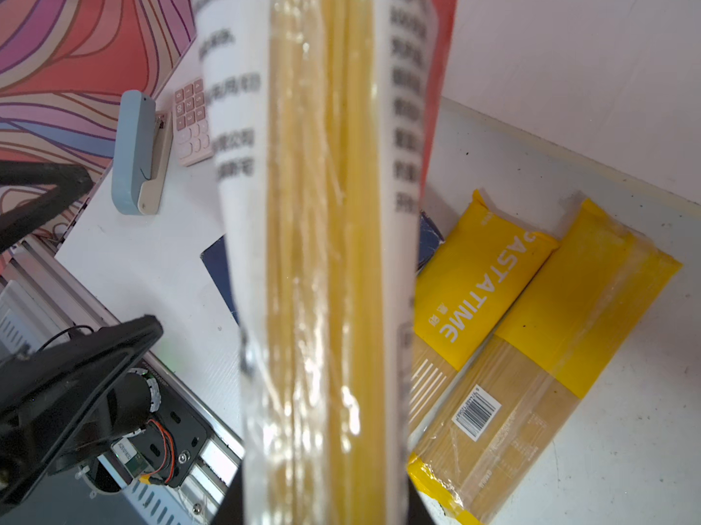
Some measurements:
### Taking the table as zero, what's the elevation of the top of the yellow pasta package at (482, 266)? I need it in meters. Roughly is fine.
0.03

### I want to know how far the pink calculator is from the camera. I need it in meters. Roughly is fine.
0.45

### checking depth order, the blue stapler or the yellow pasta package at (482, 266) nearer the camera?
yellow pasta package

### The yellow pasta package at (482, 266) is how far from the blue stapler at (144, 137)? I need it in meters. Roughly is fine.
0.43

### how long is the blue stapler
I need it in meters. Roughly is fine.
0.15

